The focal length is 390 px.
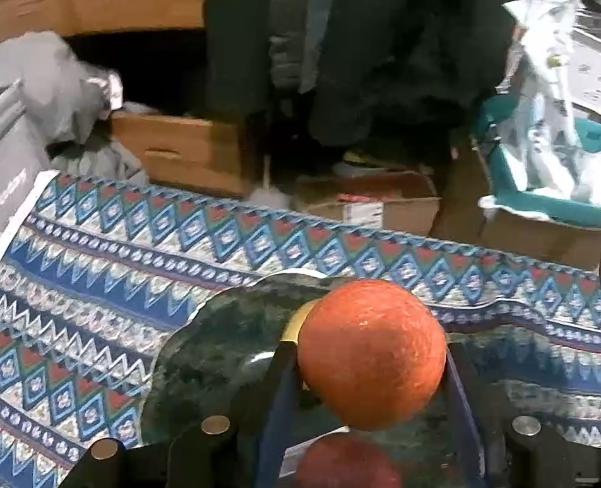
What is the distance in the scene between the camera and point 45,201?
0.393 m

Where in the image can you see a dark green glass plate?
(207, 381)

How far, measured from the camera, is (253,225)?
0.383 metres

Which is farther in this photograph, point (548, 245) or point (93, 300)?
point (548, 245)

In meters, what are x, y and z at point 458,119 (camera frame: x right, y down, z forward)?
(0.259, -0.212, 0.588)

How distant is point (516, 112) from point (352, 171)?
382 mm

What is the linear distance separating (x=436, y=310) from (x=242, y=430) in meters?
0.297

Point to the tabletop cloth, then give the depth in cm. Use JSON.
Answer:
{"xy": [119, 280], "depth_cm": 35.2}

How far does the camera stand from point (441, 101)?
1.875 ft

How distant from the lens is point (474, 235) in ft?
1.906

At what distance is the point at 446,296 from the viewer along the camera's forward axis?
34.4cm

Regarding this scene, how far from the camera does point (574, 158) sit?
508 millimetres

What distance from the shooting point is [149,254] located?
371 millimetres

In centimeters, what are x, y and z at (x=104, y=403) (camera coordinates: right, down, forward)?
(-17.4, 13.2, 28.4)

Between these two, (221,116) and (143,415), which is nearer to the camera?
(143,415)

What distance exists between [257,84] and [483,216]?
1.334 ft

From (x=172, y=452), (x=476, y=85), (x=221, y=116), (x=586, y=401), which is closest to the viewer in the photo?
(x=172, y=452)

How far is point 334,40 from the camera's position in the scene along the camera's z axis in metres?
0.460

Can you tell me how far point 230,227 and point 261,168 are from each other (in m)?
0.554

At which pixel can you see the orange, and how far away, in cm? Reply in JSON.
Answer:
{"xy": [372, 353], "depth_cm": 9.4}
